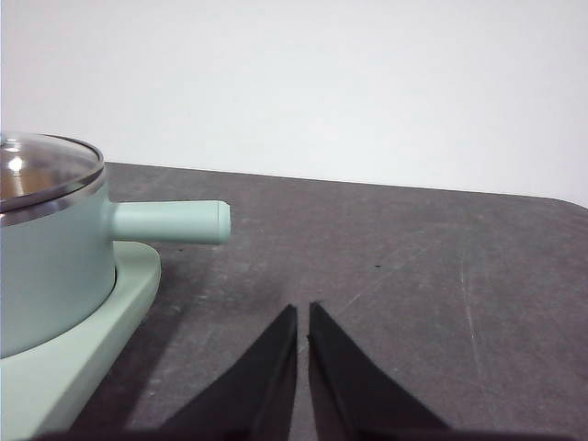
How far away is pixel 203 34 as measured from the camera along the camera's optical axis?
0.652 m

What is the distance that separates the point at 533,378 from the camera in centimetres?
33.0

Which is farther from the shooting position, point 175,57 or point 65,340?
point 175,57

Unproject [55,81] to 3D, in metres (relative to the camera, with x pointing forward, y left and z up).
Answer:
(0.693, 0.409, 0.230)

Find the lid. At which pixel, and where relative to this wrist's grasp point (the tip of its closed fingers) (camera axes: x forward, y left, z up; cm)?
(41,169), offset (17.7, 18.8, 6.5)

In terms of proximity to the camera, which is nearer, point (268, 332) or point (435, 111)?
point (268, 332)

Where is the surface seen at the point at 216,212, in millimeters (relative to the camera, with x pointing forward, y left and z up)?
(286, 59, 4)

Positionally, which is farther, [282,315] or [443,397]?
[443,397]

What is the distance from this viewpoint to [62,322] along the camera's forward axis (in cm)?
25.6

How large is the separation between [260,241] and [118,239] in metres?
0.241

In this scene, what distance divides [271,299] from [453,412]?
0.183m

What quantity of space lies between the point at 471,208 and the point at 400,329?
367 mm

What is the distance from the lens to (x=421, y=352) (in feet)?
1.140

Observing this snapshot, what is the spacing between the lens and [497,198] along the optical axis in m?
0.715

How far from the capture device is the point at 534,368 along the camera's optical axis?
0.339m

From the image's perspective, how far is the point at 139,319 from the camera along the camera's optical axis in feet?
1.021

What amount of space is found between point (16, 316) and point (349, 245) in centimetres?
36.1

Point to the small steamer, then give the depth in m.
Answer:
[46,266], 0.238 m

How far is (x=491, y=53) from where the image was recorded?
2.097 ft
